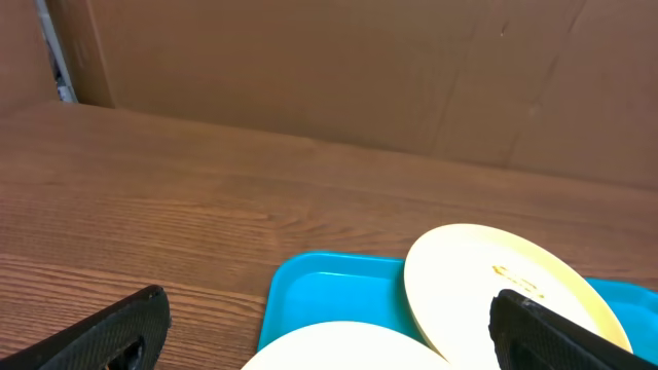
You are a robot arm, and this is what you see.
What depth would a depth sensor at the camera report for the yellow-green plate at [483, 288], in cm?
32.1

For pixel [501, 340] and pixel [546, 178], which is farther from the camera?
pixel [546, 178]

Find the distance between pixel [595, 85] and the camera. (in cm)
53.4

